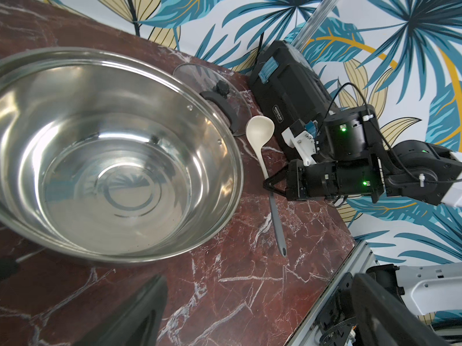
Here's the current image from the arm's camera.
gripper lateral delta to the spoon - Right by 0.4 centimetres.
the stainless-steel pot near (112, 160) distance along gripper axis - 21.2 centimetres.
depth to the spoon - 45.1 centimetres.
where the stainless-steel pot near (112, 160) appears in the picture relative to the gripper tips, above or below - Above.
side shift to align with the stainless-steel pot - Left by 22.6 centimetres.
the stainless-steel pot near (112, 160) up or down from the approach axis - Down.
